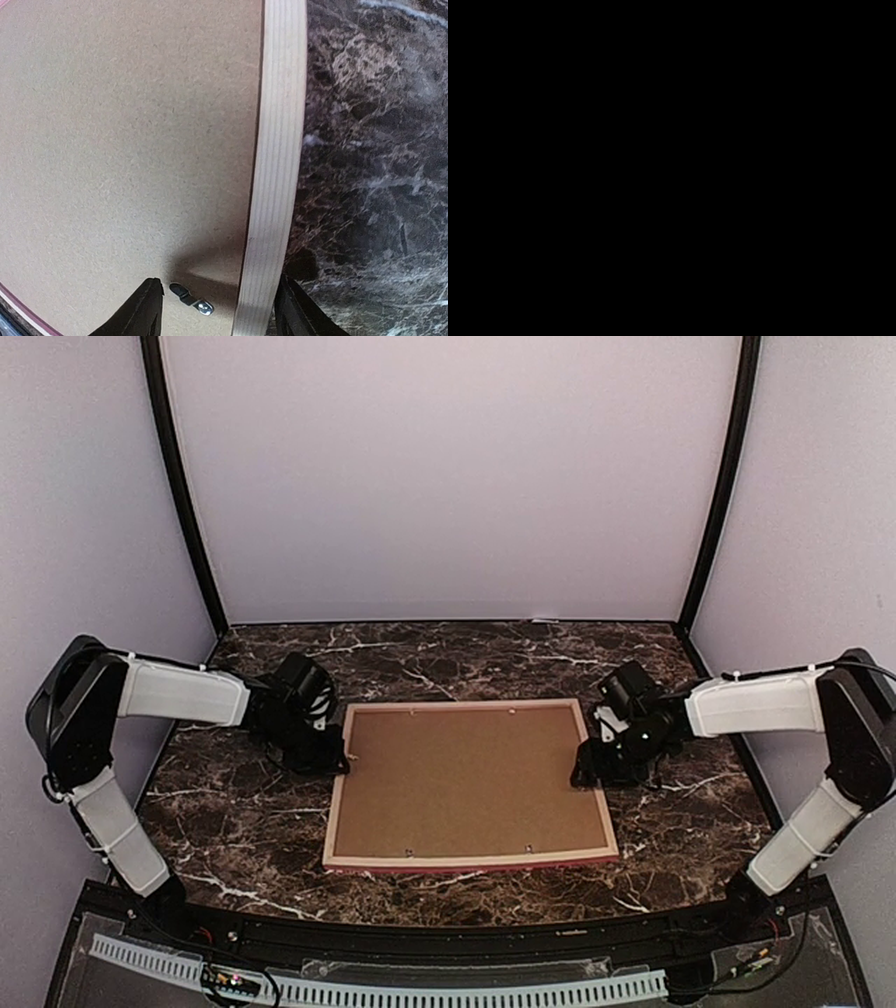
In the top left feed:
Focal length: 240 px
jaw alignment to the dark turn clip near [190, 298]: left: 1 cm / down: 2 cm
